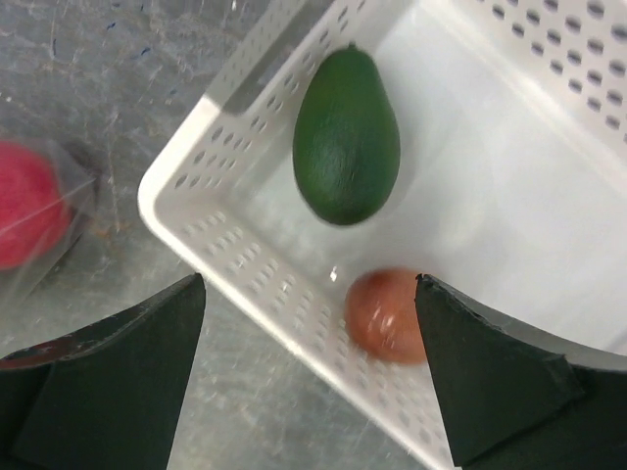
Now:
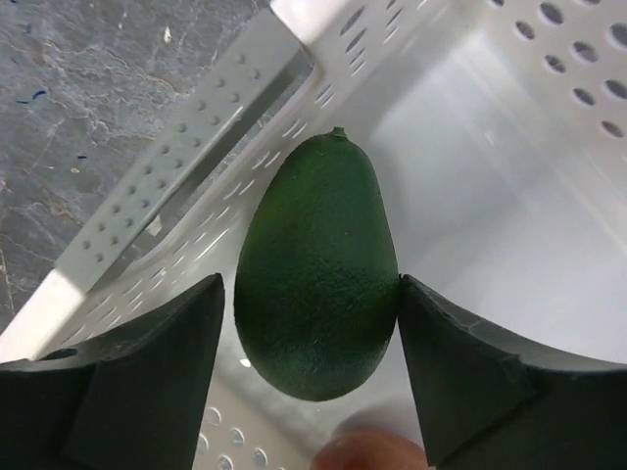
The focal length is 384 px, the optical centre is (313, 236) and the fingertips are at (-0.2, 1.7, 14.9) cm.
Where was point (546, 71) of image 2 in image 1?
[494, 20]
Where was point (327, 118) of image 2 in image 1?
[344, 42]
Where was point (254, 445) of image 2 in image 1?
[286, 272]
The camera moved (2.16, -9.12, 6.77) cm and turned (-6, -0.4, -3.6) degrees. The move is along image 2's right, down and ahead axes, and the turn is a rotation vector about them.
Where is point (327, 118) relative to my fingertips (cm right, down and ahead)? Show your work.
In image 1: (344, 42)
Lens distortion: small
Without the rotation = (344, 42) rotated by (6, 0.4, 3.6) degrees = (363, -9)
Shift in y = -9 − 118 = -127 px
Pixels from centre = -9 − 236 = -245 px
Depth = (focal length × move down − pixels from centre × move ahead) / shift = (384 × (-9.12) − (-245) × 6.77) / (-127) = (-3502.08 − (-1658.65)) / (-127) = -1843.43 / (-127) = 14.5 cm
Right of the camera = (x − centre x) × depth / focal length = (327 − 313) × 14.5 / 384 = 0.5 cm
Down from the camera = (y − centre y) × depth / focal length = (118 − 236) × 14.5 / 384 = -4.5 cm
From the fingertips = (right, down, depth) − fingertips = (0.5, -4.5, 14.5) − (-0.2, 1.7, 14.9) = (0.7, -6.2, -0.4) cm
Between the fingers? no
